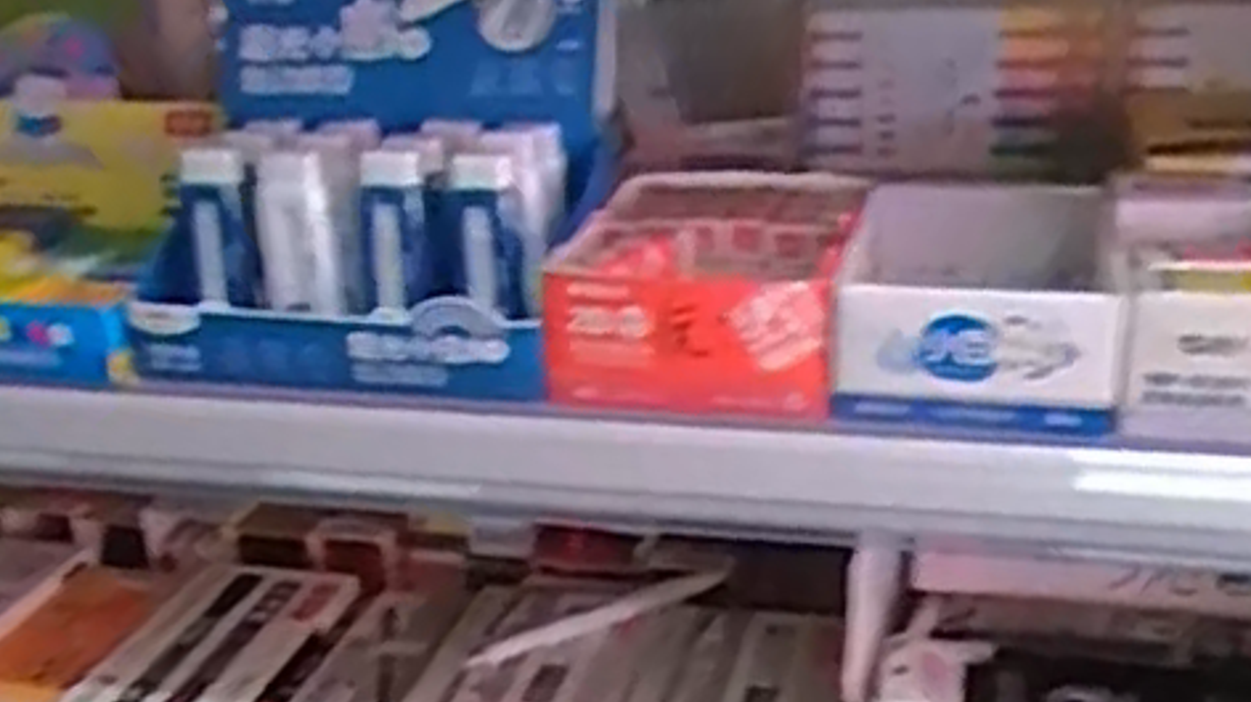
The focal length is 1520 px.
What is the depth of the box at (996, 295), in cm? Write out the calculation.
Edges: (835, 309), (1126, 309)
Real size: about 10.5 cm
Apparent size = 1126 - 835 = 291 px
Depth = focal length * real size / apparent size = 1520 * 10.5 / 291 = 54.8 cm
